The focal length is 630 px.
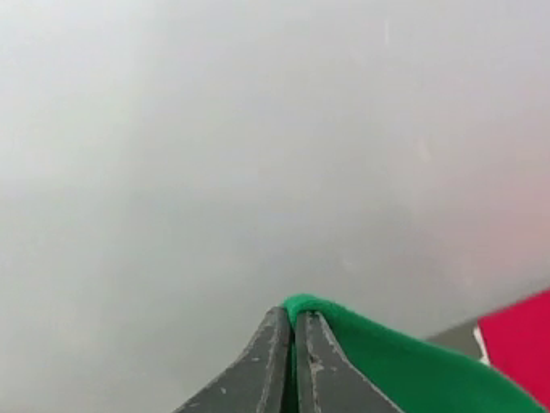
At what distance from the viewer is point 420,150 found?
0.60 meters

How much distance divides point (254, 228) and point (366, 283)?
0.496ft

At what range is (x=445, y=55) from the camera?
539mm

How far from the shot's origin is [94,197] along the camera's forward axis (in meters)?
0.62

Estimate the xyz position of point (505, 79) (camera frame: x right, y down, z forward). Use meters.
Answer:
(0.206, -0.113, 0.555)

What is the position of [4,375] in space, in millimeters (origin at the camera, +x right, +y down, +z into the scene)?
(-333, 208, 785)

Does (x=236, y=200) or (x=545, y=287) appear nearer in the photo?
(x=236, y=200)

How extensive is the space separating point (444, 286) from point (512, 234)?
0.10m

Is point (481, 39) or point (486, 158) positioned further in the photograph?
point (486, 158)

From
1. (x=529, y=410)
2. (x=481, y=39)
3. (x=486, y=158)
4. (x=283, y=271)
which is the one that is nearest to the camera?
(x=529, y=410)

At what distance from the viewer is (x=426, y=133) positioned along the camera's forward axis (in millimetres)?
588

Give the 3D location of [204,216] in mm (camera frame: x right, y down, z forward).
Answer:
(-70, 11, 641)

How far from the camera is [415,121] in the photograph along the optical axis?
0.58m

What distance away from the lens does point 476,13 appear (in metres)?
0.52

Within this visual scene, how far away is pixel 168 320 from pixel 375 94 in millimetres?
358

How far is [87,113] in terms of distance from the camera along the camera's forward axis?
56.1 centimetres

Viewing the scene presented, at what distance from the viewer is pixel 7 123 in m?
0.56

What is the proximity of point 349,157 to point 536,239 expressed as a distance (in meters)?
0.24

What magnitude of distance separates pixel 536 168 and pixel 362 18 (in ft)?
0.80

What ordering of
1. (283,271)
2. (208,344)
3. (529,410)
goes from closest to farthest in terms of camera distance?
(529,410) < (283,271) < (208,344)

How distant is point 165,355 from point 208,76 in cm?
38.0

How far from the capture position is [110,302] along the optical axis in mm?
713

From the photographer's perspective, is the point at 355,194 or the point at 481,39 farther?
the point at 355,194
